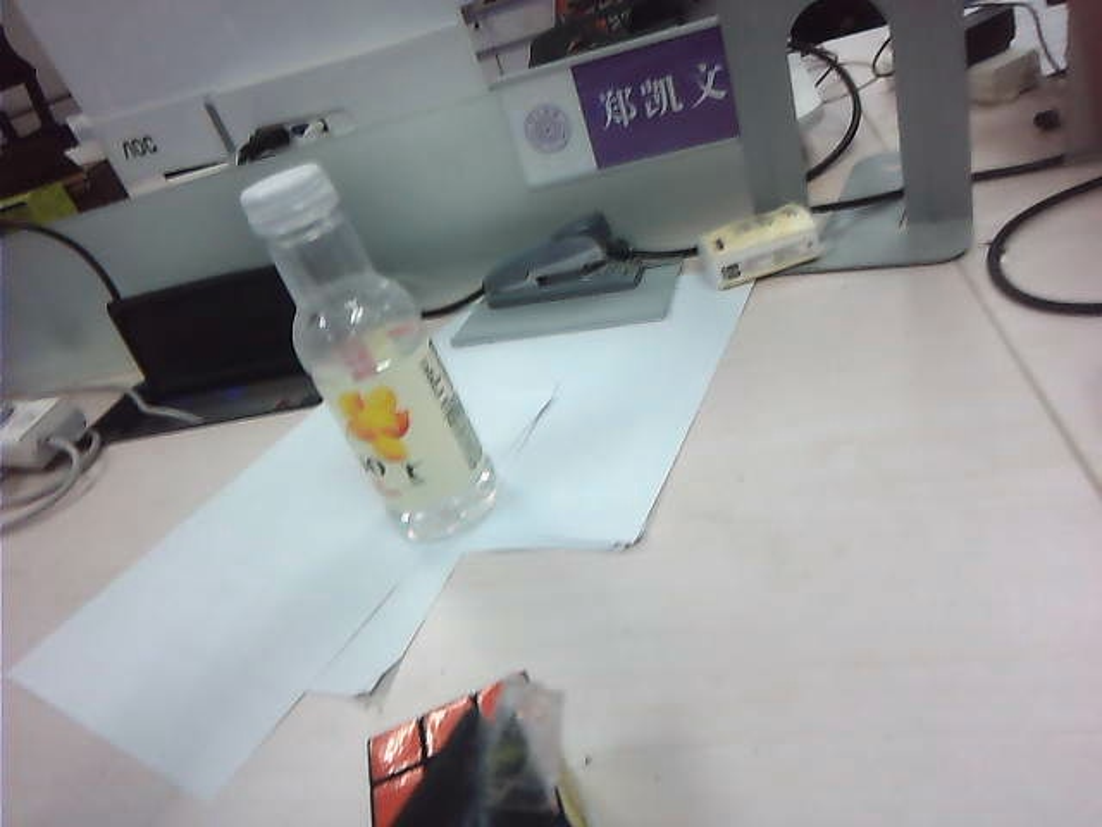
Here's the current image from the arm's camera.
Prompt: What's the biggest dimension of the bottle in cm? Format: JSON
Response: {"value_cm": 19.9}

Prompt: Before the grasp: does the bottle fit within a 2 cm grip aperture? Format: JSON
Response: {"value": false}

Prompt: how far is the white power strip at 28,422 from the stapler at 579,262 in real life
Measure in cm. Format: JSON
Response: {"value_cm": 47.7}

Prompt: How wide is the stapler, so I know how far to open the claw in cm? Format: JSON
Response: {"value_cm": 5.3}

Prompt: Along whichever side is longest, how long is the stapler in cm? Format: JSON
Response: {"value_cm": 11.3}

